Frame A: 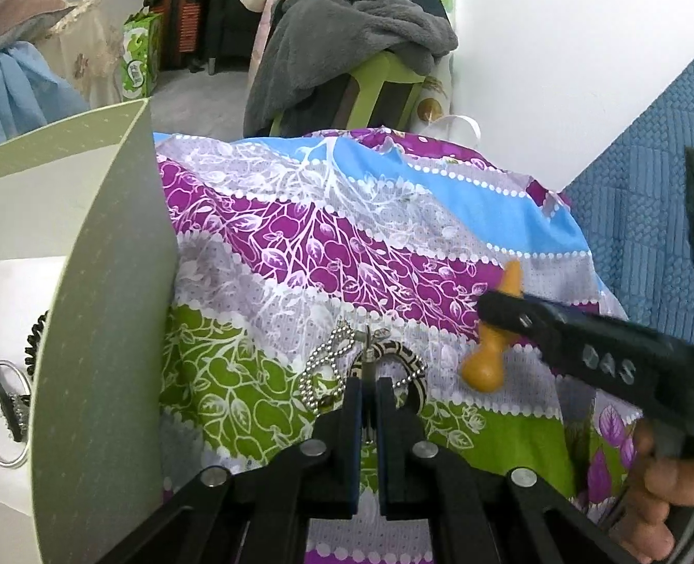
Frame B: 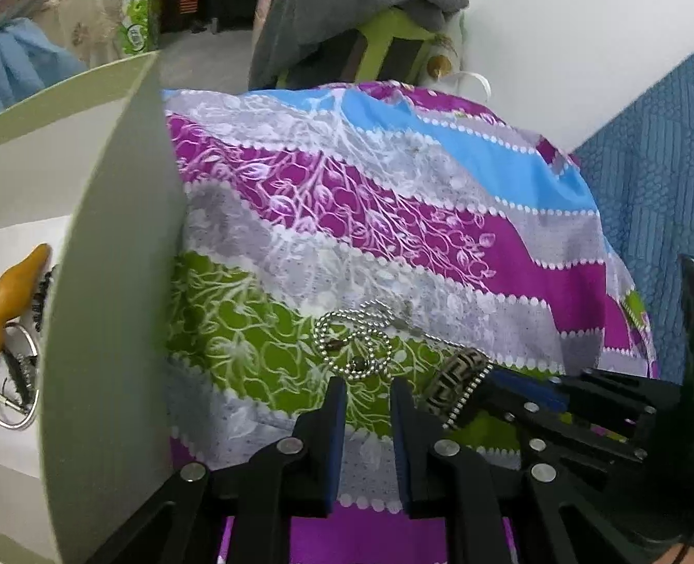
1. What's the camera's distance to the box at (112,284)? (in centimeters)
8.1 centimetres
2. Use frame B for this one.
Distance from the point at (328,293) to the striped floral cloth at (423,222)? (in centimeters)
9.6 centimetres
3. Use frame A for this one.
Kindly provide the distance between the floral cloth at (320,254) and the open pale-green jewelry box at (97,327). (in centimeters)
14.5 centimetres
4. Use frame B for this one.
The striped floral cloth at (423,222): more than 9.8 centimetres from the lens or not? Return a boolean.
True
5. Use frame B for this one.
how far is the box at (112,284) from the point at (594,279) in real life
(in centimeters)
31.6 centimetres
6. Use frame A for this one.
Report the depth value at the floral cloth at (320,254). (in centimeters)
20.2 centimetres
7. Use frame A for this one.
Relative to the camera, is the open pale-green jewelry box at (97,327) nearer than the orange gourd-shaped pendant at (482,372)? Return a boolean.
True
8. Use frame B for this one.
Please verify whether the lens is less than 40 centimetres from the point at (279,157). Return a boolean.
True
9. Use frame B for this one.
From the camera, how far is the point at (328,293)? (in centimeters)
18.1 centimetres
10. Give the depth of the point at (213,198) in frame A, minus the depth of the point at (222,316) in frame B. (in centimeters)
5.9 centimetres
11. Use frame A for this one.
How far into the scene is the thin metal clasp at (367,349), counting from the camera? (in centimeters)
18.1 centimetres
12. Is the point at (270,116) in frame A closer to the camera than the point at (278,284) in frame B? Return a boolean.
False
